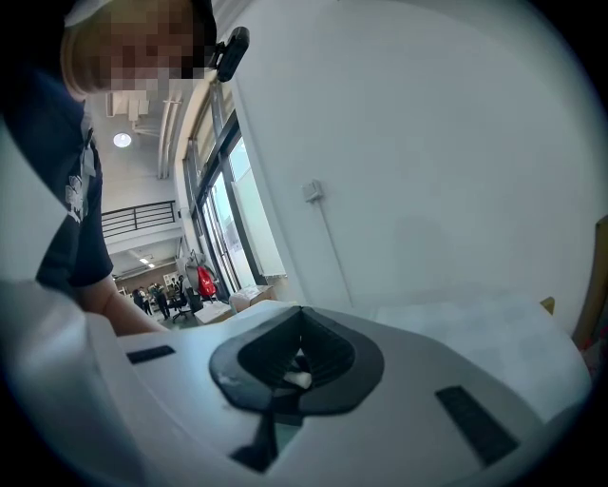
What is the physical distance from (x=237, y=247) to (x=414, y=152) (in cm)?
209.8

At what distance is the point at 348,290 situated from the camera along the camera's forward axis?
66.9 cm

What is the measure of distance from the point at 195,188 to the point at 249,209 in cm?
238.6

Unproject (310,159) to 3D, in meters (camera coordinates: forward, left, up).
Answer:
(0.636, -0.027, 0.386)

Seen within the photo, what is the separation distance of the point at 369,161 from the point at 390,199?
0.551 feet

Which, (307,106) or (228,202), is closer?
(307,106)

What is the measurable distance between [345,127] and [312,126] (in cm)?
17.4

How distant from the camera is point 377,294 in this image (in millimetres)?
578

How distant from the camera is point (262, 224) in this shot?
5.001 ft

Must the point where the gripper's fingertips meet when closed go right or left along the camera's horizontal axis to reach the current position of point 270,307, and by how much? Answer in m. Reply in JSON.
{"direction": "left", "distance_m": 0.181}

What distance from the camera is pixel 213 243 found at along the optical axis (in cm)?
265.2

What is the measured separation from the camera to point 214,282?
2.610m

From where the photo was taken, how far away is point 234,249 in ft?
6.730

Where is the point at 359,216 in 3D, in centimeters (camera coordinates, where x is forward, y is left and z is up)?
(56.3, -22.5, 9.6)

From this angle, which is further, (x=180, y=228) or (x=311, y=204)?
(x=180, y=228)

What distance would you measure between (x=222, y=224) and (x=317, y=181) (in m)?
2.044

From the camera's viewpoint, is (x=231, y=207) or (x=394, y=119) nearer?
(x=394, y=119)

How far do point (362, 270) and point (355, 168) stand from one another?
431mm

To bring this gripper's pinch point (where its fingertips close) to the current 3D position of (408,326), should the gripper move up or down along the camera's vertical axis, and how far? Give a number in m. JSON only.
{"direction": "down", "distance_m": 0.169}

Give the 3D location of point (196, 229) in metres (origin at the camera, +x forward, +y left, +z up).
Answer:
(3.295, 2.880, 0.270)

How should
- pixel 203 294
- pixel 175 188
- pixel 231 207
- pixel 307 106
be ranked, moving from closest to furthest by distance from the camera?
pixel 307 106 → pixel 231 207 → pixel 203 294 → pixel 175 188

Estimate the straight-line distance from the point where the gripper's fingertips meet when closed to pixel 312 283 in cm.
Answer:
72.9

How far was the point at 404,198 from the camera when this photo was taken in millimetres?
443

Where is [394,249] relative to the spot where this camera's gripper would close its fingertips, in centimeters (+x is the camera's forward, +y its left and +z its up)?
(39.6, -35.5, 1.5)

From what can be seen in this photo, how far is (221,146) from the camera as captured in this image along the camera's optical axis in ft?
5.280

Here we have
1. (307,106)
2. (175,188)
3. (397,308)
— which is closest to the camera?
(397,308)

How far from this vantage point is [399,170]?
42.9cm
